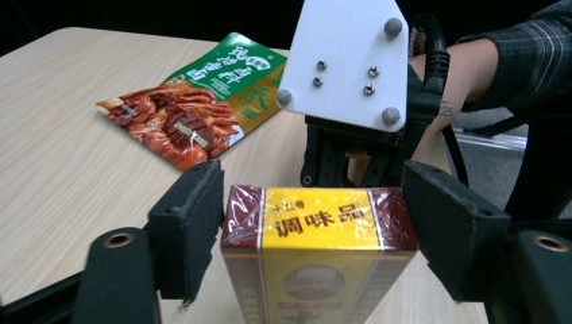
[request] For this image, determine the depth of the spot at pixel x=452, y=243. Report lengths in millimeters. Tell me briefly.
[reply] Approximately 69 mm.
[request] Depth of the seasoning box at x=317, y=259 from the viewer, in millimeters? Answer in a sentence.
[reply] The camera is 79 mm from the seasoning box at x=317, y=259.
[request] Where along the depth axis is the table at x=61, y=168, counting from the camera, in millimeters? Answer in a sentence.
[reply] I'd estimate 270 mm.
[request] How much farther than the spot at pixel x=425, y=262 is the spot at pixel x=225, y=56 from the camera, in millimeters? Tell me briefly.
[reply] 203 mm behind.
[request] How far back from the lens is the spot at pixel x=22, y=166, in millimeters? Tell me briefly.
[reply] Looks like 270 mm.
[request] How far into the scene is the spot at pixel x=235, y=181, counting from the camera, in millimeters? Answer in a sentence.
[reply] I'd estimate 263 mm.
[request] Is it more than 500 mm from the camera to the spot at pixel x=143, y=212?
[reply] No.
